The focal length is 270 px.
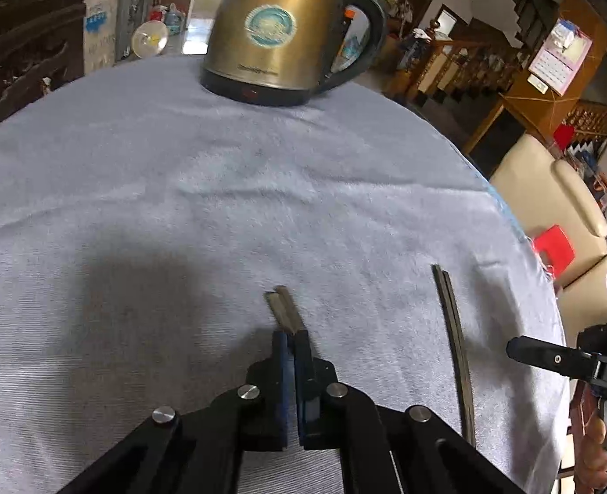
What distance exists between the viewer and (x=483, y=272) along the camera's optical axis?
24.5cm

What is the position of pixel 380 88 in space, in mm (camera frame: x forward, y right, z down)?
(2920, 1008, -2031)

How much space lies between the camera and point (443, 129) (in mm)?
2257

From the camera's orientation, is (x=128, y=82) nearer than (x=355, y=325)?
No

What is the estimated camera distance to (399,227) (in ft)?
0.753

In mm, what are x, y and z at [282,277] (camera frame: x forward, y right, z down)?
(160, -12, 18)

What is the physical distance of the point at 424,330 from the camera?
174 mm

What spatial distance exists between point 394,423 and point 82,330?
146mm

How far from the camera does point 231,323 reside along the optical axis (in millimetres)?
133

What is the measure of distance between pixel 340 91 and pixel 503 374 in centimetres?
46.3

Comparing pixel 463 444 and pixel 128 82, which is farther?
pixel 128 82

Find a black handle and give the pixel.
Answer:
(376, 27)

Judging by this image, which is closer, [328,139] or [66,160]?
[66,160]

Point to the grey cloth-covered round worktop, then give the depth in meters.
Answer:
(154,196), 0.162 meters

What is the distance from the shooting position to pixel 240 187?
0.192 m

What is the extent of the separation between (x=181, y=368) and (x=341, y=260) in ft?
0.399

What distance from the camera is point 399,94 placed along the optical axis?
2644 mm

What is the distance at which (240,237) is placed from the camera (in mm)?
166

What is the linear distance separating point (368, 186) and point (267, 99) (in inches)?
6.15
